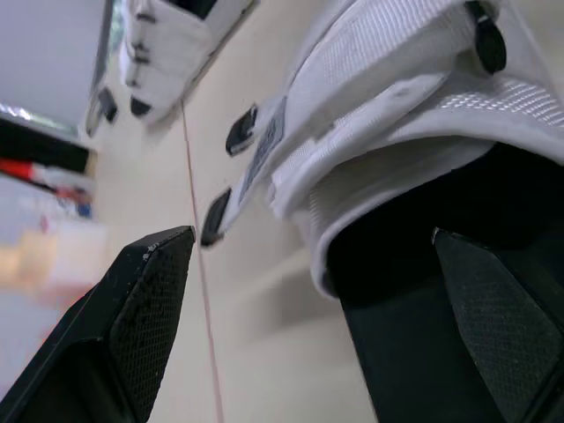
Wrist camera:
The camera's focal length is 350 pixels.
Query: If I'm looking through this camera, how far away is the spot at [332, 144]? Give it in cm.
Result: From the lens, the spot at [332, 144] is about 9.2 cm away.
Query: Between the spot at [391, 20] and the spot at [217, 387], how much farther out is the latter? Give it in cm.
Result: With the spot at [391, 20] set to zero depth, the spot at [217, 387] sits at 11.3 cm.
Query: Find the real distance, not the image one, between the spot at [239, 65] and the spot at [391, 20]. Give it in cm.
Result: The estimated distance from the spot at [391, 20] to the spot at [239, 65] is 21.6 cm.
Query: From the camera, how far is the spot at [239, 65]? Give it in cm.
Result: Along the camera's viewing axis, the spot at [239, 65] is 28.1 cm out.
Query: Depth of the spot at [412, 378] from the viewer? Give it in cm.
Result: From the viewpoint of this photo, the spot at [412, 378] is 10.3 cm away.
Query: Which has the larger distance to the camera, the spot at [530, 139] or the spot at [96, 181]?
Result: Checking the spot at [530, 139] against the spot at [96, 181], the farther from the camera turns out to be the spot at [96, 181].
Query: Give me the direct distance from the spot at [530, 139] to the spot at [412, 378]. Give it in cm.
Result: The segment joining the spot at [530, 139] and the spot at [412, 378] has a length of 7.3 cm.
